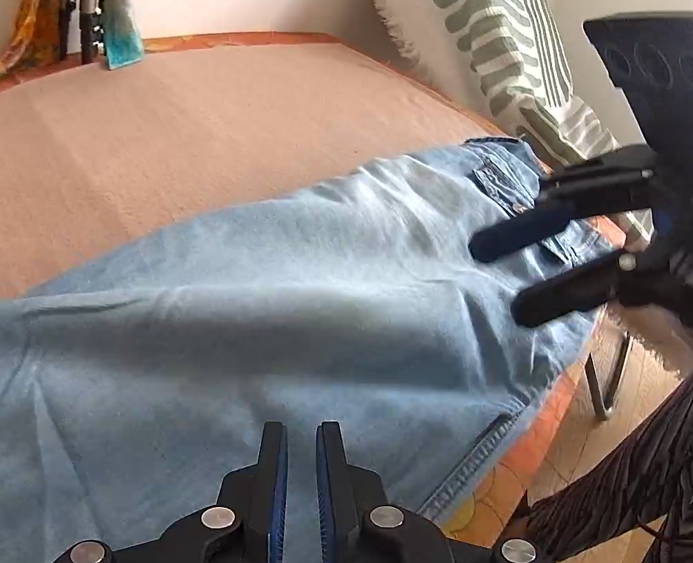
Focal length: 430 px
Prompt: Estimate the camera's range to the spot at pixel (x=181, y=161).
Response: Somewhere near 296 mm.

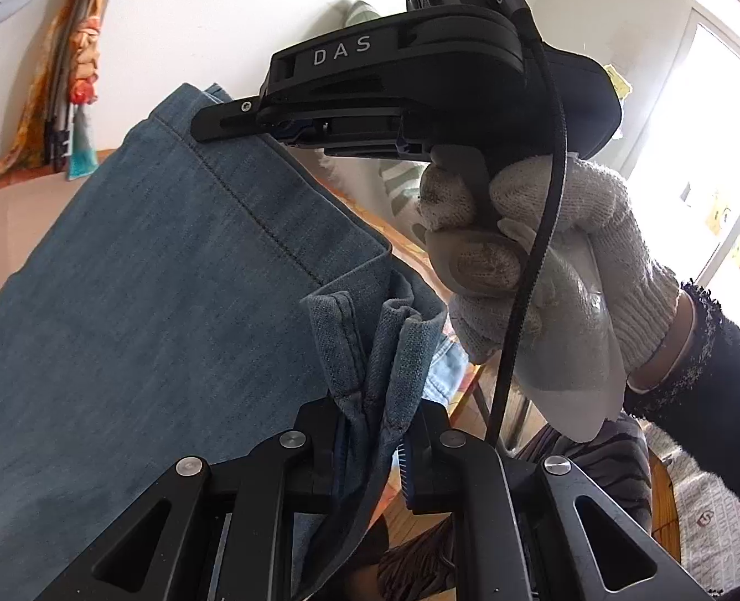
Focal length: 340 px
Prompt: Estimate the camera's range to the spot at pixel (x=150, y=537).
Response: Somewhere near 47 mm.

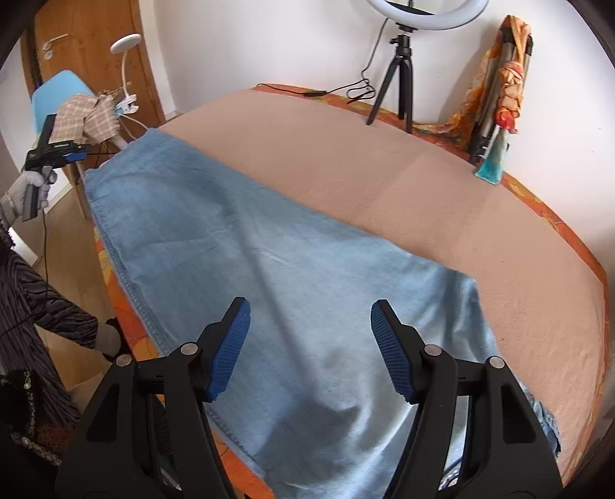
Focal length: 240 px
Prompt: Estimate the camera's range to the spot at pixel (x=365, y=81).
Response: Somewhere near 478 mm.

